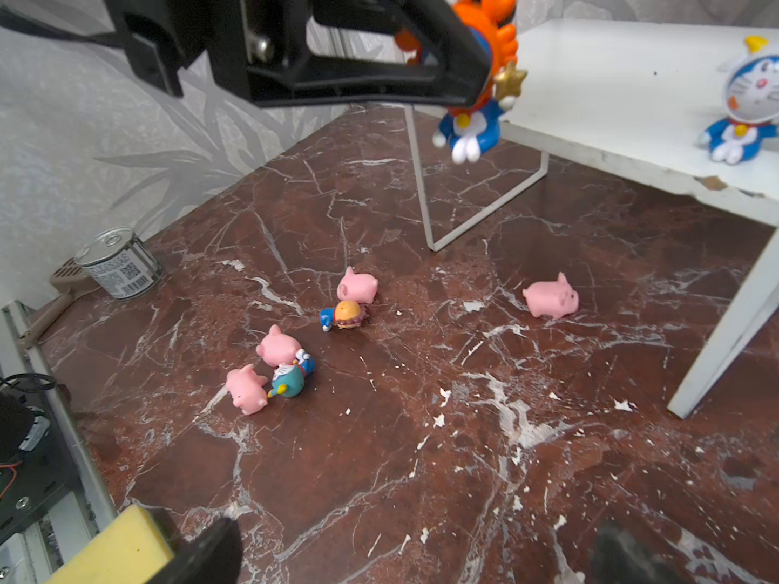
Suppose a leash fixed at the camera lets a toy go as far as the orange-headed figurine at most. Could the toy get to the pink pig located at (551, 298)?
No

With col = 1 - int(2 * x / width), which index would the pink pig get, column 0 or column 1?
Column 0

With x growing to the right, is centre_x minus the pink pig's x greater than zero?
No

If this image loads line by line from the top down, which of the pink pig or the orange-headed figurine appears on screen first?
The orange-headed figurine

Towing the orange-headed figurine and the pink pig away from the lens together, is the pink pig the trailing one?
No

